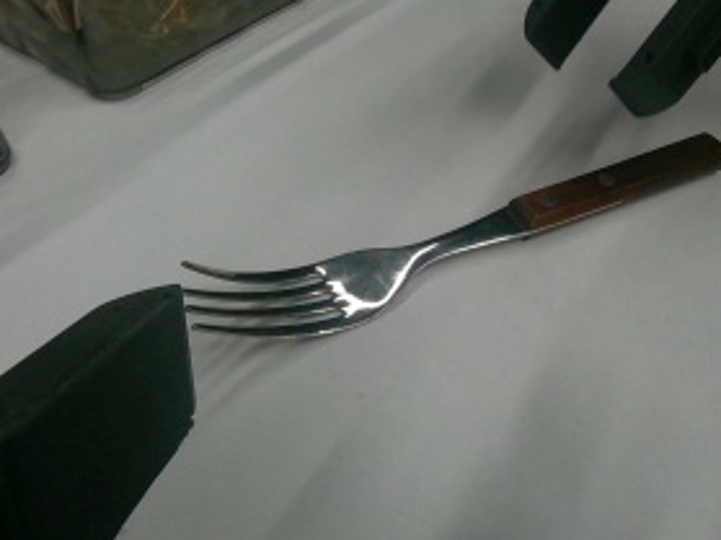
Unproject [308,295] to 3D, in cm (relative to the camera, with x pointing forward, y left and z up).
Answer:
(16.2, 1.4, -0.7)

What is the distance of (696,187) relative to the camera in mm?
204

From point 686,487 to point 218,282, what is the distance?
0.134 m

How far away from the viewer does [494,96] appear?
23.1cm

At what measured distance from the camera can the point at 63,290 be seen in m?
0.160

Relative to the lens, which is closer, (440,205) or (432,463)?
(432,463)

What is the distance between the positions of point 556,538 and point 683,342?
2.91 inches

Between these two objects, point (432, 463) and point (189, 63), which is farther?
point (189, 63)

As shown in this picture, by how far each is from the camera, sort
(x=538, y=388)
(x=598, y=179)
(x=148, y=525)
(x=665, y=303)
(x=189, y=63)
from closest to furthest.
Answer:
1. (x=148, y=525)
2. (x=538, y=388)
3. (x=665, y=303)
4. (x=598, y=179)
5. (x=189, y=63)

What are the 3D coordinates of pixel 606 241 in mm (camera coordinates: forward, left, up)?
(183, -83, 10)

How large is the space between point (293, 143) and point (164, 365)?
0.133 metres

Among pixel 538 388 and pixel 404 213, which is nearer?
pixel 538 388

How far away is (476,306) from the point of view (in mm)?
163

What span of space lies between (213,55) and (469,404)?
0.573 feet

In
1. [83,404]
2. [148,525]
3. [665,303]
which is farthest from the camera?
[665,303]

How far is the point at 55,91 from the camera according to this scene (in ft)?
0.697

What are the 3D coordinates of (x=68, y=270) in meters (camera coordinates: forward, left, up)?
(0.164, 0.081, 0.000)

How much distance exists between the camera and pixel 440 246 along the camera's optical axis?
0.570ft

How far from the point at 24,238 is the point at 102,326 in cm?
11.2

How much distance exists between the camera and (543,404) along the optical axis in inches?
5.69

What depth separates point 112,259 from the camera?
6.57 inches

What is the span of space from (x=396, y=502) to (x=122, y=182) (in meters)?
0.131

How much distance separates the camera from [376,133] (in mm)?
210
